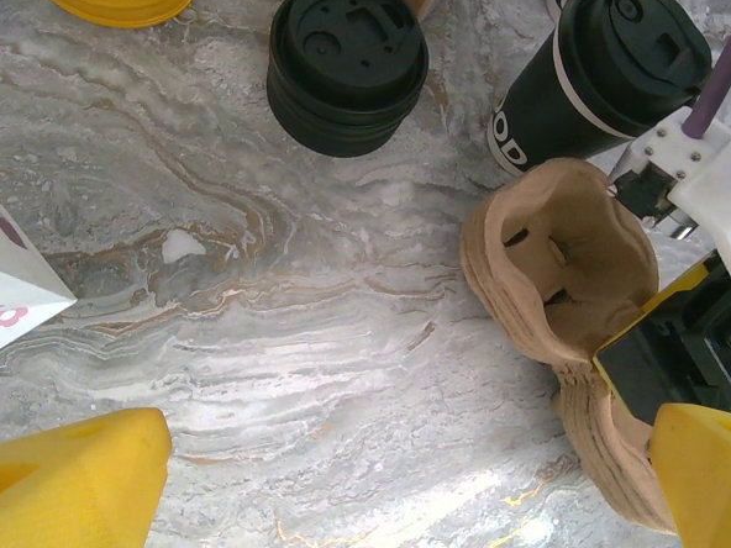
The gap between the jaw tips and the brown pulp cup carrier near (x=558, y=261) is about 9.4 inches.
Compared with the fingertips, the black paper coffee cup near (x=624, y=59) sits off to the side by 4.2 inches right.
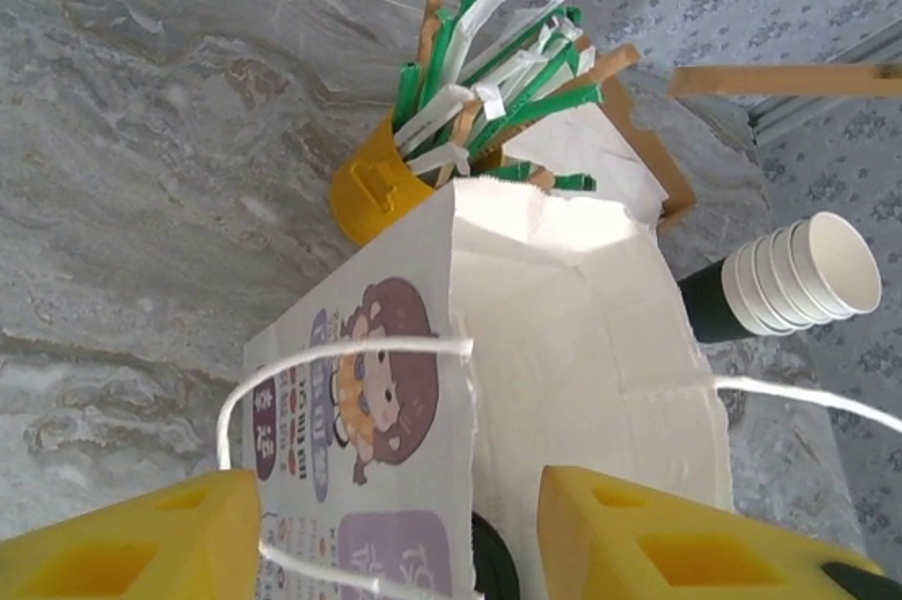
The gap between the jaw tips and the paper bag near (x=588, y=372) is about 9.9 inches.
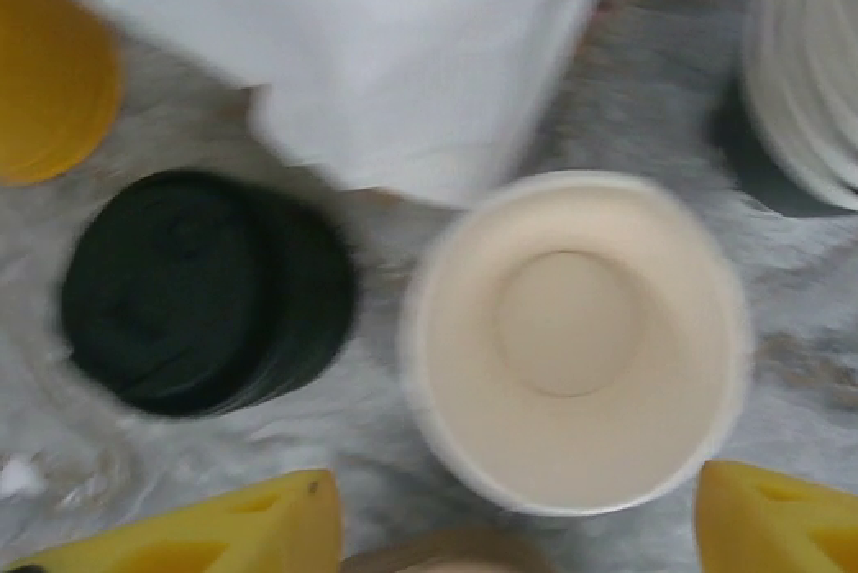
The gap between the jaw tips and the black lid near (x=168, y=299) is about 7.0 inches.
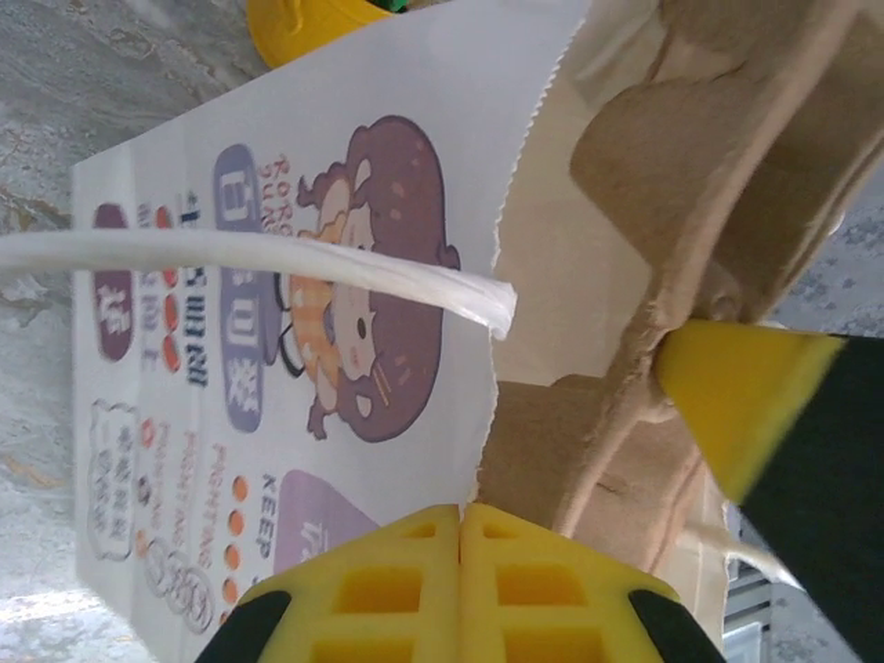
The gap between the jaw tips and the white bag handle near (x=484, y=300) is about 1.6 inches.
